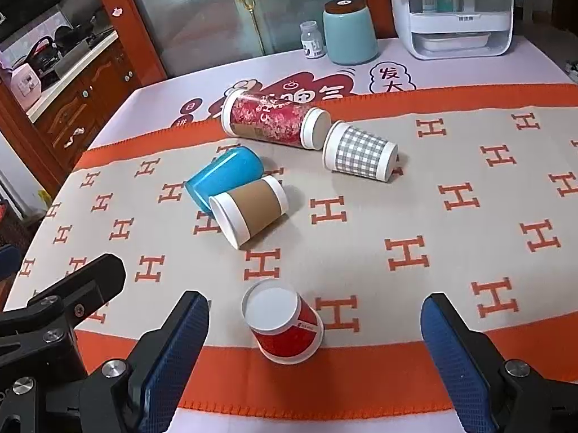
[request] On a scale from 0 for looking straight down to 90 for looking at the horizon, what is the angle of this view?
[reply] 42 deg.
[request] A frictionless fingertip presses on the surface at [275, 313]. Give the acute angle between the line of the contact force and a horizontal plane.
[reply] 86 deg.
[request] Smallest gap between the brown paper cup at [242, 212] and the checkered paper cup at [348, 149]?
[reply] 2.7 in.
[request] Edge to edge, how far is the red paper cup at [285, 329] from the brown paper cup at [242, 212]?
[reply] 3.8 in.
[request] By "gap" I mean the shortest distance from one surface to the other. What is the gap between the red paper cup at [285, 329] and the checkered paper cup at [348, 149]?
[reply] 7.5 in.
